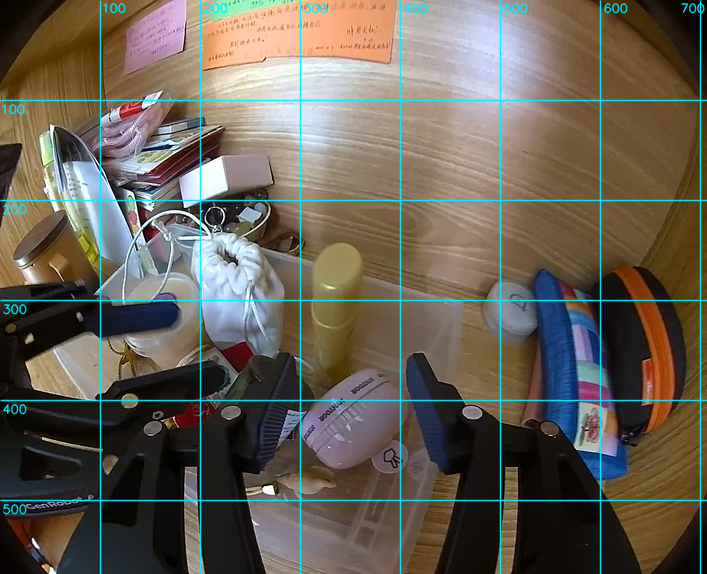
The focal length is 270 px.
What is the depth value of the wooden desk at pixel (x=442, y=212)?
Roughly 9.5 in
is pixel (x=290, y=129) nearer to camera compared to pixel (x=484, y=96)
No
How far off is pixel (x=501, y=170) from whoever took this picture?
Roughly 7.6 in
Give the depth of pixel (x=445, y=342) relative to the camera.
Roughly 6.3 in
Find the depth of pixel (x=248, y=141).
Roughly 9.8 in
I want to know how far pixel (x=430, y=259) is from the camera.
Roughly 11.0 in
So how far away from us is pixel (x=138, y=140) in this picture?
Roughly 7.2 in
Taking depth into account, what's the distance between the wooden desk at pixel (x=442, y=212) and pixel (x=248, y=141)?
Roughly 8.6 in
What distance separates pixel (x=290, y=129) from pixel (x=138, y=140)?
Roughly 6.5 in
